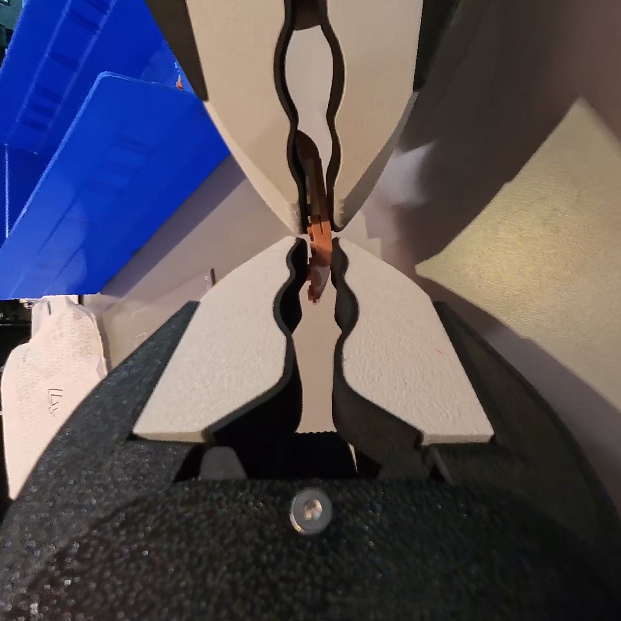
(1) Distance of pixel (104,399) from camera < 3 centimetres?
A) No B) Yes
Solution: A) No
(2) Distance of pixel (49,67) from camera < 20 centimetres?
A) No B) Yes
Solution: A) No
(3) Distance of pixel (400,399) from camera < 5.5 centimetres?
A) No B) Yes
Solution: A) No
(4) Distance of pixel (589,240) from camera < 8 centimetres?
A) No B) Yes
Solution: A) No
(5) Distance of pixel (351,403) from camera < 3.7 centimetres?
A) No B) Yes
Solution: A) No
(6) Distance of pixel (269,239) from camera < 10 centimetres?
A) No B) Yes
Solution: A) No
